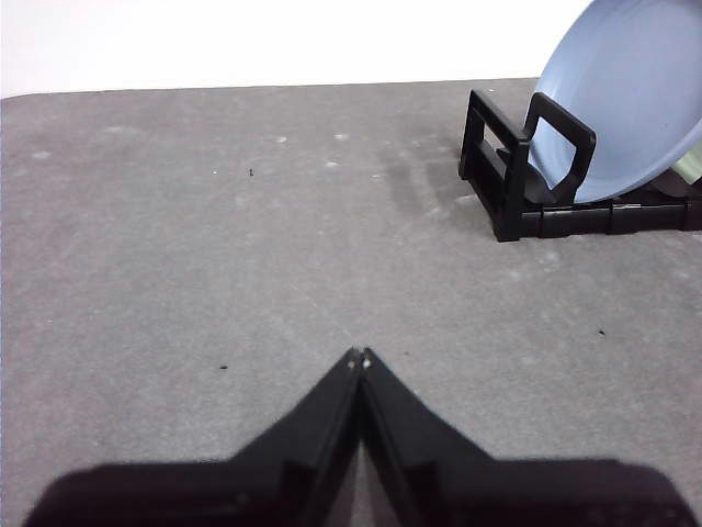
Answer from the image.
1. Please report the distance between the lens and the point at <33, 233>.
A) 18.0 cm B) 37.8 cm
B)
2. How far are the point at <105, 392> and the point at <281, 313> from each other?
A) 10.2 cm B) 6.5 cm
A)
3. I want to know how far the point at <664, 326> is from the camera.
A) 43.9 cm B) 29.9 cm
B)
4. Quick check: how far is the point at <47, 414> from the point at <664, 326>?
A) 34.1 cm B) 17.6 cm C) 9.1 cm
A)
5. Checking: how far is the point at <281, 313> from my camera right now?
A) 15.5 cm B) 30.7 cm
B)
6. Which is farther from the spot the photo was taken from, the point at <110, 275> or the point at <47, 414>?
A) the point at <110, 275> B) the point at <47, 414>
A)
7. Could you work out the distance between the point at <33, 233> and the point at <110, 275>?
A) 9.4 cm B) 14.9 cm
A)
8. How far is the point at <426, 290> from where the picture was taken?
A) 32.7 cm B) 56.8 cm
A)
